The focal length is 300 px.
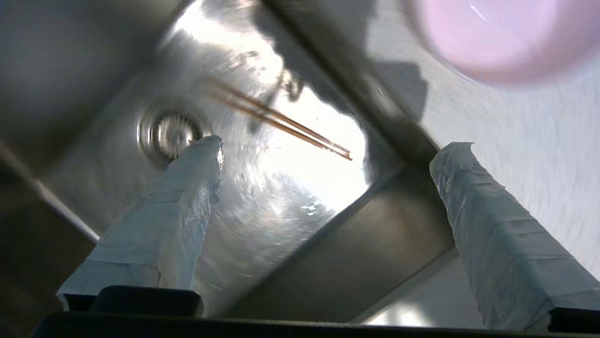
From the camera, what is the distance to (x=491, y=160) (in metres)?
0.234

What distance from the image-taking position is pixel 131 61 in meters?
0.437

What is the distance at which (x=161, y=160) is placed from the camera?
489mm

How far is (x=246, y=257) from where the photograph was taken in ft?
1.650

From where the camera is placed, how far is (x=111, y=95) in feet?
1.526

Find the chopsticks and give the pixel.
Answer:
(281, 125)

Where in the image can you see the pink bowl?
(497, 33)
